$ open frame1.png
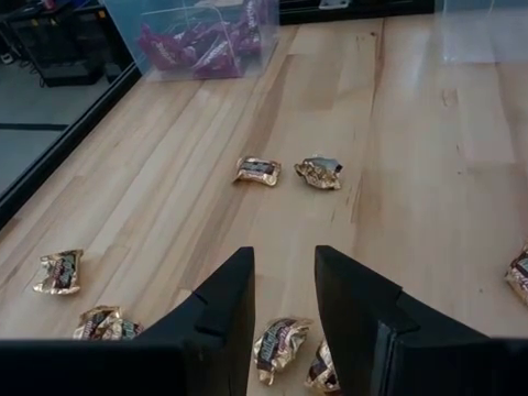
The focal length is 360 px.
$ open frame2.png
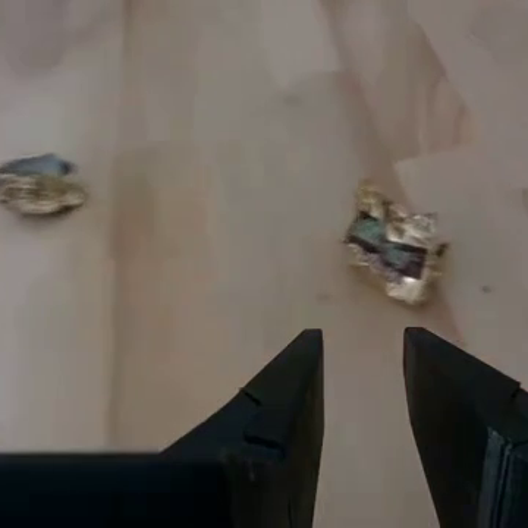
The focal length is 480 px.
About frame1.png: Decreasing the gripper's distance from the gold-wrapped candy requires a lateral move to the left.
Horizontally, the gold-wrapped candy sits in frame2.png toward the right.
